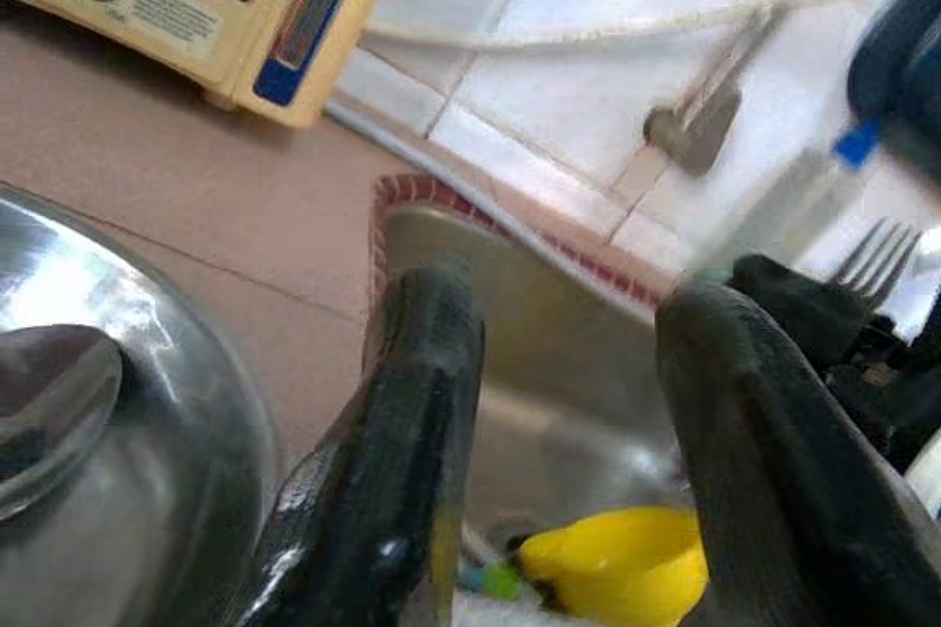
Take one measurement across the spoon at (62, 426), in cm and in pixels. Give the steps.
True size ≈ 4.0 cm
Endpoints: (62, 324), (62, 483)
Size in pixels = 483 − 324 = 159 px
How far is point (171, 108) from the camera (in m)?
0.303
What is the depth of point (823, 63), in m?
0.543
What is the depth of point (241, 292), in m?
0.238
